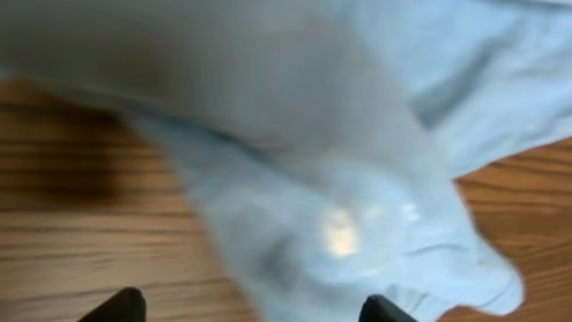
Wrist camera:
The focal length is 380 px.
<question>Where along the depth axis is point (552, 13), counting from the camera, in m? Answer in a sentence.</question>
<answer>From the viewpoint of this photo, point (552, 13) is 0.159 m away.</answer>
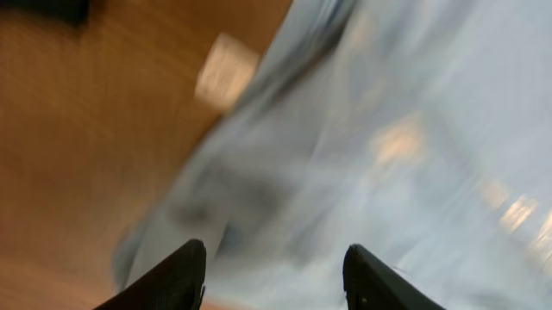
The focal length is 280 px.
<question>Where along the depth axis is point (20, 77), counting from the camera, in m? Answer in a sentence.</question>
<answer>From the viewpoint of this photo, point (20, 77) is 0.136 m away.</answer>
